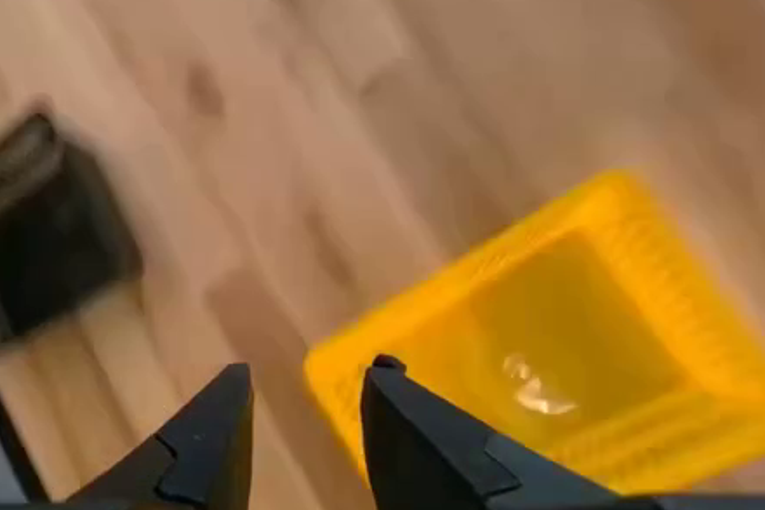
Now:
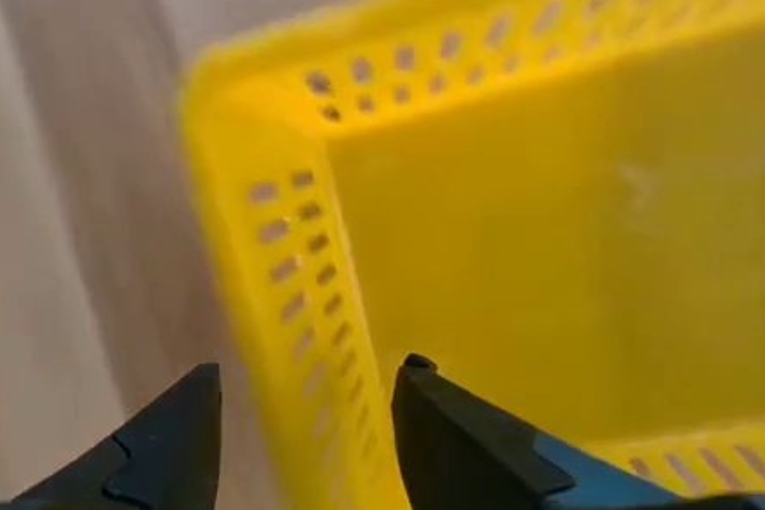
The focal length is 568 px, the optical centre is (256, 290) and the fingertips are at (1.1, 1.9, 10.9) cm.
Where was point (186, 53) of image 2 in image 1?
[306, 341]
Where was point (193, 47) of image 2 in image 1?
[312, 342]
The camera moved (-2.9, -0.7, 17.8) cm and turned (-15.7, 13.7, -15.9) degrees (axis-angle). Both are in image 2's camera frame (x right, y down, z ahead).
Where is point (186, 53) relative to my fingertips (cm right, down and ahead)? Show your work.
In image 1: (306, 341)
Lens distortion: small
Corrected for the turn = (306, 341) rotated by (15.7, -13.7, 15.9) degrees = (176, 178)
Disparity in y = 178 − 53 = 125 px
Pixels from centre = 178 − 290 = -112 px
Depth = (focal length × move down − pixels from centre × move ahead) / disparity = (568 × (-0.7) − (-112) × 17.8) / 125 = (-397.6 − (-1993.6)) / 125 = 1596 / 125 = 12.8 cm
Right of the camera = (x − centre x) × depth / focal length = (186 − 256) × 12.8 / 568 = -1.6 cm
Down from the camera = (y − centre y) × depth / focal length = (53 − 290) × 12.8 / 568 = -5.3 cm
From the fingertips = (right, down, depth) − fingertips = (-1.6, -5.3, 12.8) − (1.1, 1.9, 10.9) = (-2.7, -7.2, 1.9) cm
Between the fingers? no
